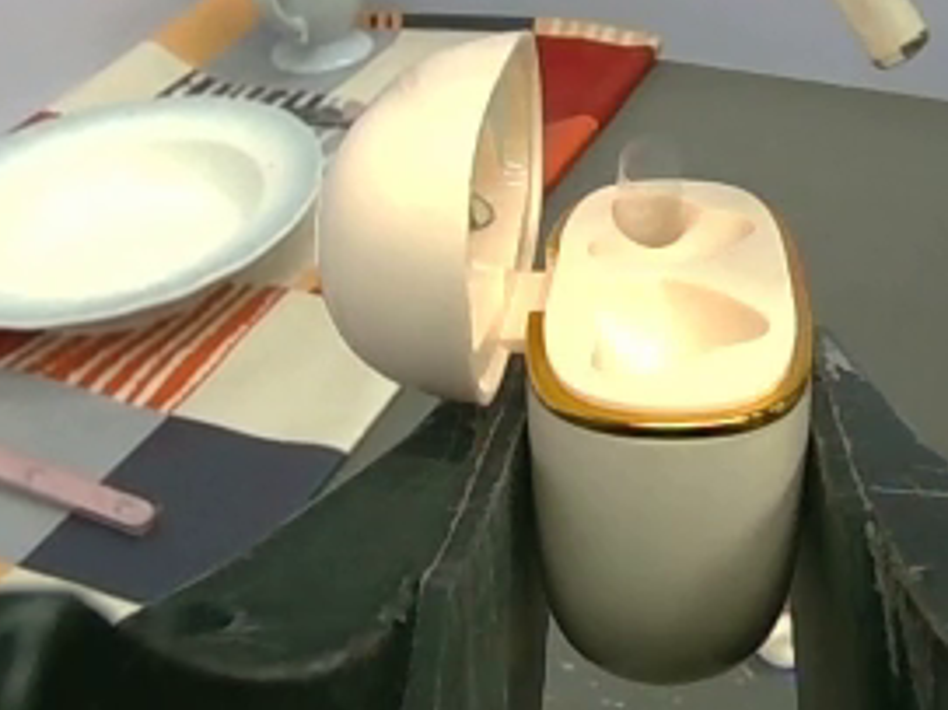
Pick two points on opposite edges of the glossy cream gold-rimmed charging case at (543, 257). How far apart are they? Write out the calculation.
True span ≈ 5.1 cm
Opposite edges: (407, 74), (788, 584)
Span in pixels = sqrt((788 - 407)^2 + (584 - 74)^2) = 637 px
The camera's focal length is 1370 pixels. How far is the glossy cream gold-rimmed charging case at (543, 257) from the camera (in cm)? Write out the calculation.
Distance from the camera = focal length * true span / span in pixels = 1370 * 5.1 / 637 = 11.0 cm
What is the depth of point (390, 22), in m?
0.922
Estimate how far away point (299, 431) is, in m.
0.567
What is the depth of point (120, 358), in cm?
61.6
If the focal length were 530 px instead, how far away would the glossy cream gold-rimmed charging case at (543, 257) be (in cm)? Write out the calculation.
Distance from the camera = focal length * true span / span in pixels = 530 * 5.1 / 637 = 4.2 cm
